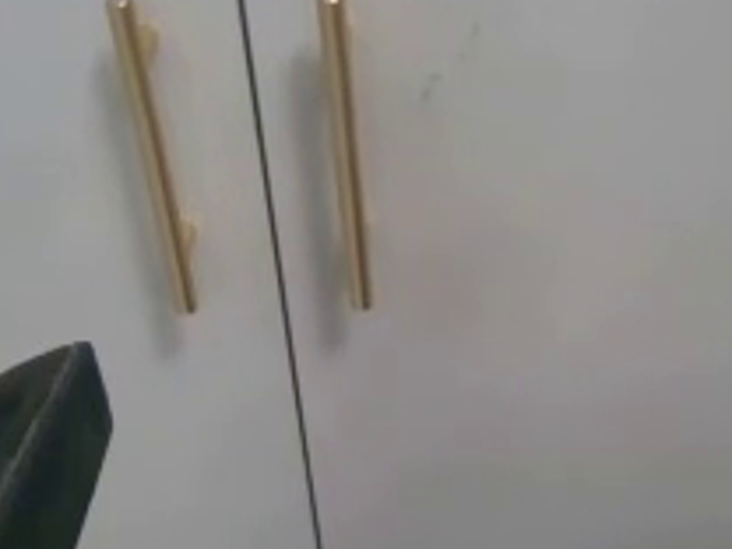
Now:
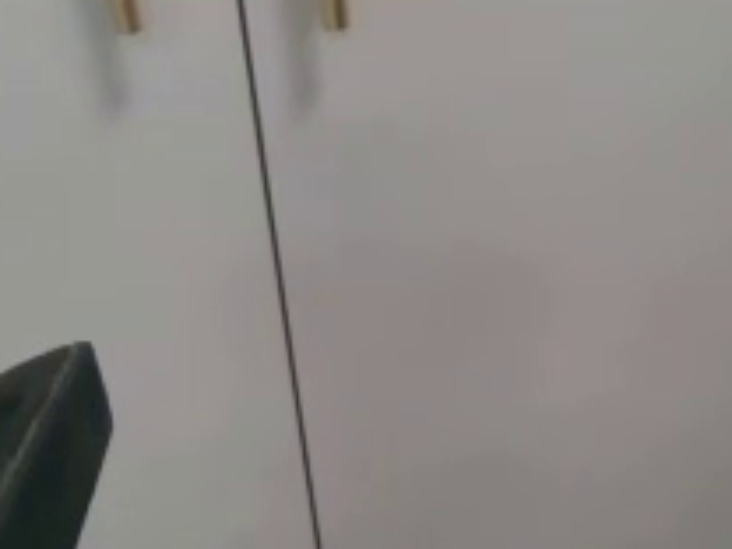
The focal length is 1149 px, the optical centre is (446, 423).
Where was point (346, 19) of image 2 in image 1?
[370, 296]
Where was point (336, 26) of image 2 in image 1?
[362, 304]
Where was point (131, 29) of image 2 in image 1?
[188, 309]
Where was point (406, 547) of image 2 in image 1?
out of view
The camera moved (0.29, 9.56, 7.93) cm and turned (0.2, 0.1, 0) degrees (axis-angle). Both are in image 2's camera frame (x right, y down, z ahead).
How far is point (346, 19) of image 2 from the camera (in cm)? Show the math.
In image 1: (370, 296)
Lens distortion: small
Corrected for the turn = (370, 296) rotated by (-0.2, -0.1, 0) degrees = (368, 300)
Shift in y = 300 − 19 = 281 px
Pixels from centre = 300 − 423 = -123 px
Depth = (focal length × move down − pixels from centre × move ahead) ÷ shift = (1149 × 9.56 − (-123) × 7.93) ÷ 281 = (10984.44 − (-975.39)) ÷ 281 = 11959.83 ÷ 281 = 42.6 cm
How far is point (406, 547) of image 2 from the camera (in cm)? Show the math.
In image 1: out of view, so can't triangulate
Depth by eye ≈ 64.2 cm
